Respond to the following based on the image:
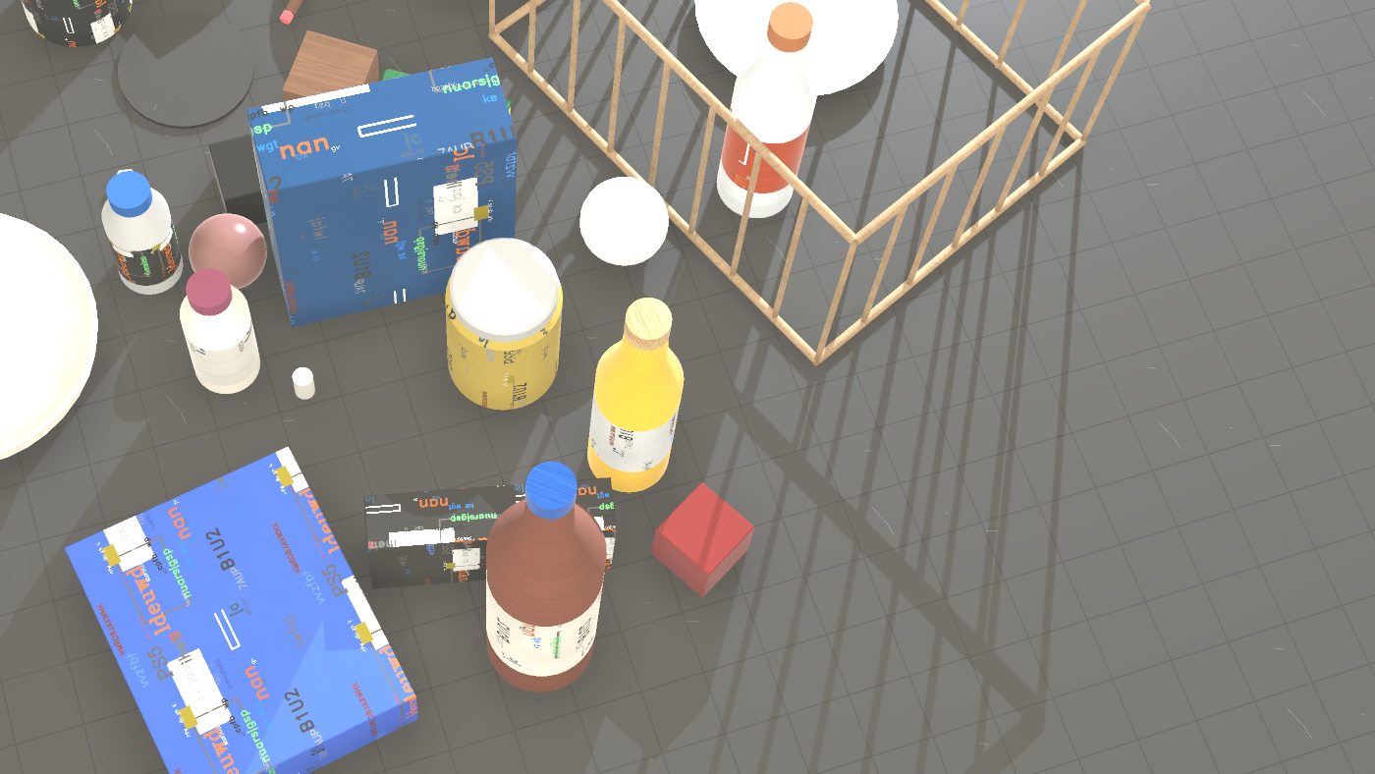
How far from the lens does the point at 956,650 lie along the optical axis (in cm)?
161.9

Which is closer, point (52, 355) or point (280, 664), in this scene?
point (280, 664)

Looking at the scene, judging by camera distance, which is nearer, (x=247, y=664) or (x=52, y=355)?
(x=247, y=664)

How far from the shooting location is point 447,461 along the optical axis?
1646mm

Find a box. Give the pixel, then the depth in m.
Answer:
(384, 186), 1.527 m

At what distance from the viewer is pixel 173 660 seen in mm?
1512

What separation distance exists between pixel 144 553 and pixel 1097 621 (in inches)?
26.58

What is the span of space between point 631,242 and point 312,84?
269 millimetres

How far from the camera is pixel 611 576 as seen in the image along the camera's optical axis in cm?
162.1

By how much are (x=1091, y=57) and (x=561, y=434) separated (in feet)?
1.542

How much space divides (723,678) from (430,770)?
214 mm

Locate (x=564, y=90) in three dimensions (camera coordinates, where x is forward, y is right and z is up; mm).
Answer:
(1780, -97, 233)

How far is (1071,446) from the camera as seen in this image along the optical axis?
1691 millimetres

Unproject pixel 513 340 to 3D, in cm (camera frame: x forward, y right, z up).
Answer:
(155.8, -12.0, 3.2)

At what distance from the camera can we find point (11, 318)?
5.435 feet

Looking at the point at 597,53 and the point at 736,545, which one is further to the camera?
the point at 597,53

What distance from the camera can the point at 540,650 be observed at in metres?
1.492

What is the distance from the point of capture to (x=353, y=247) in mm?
1592
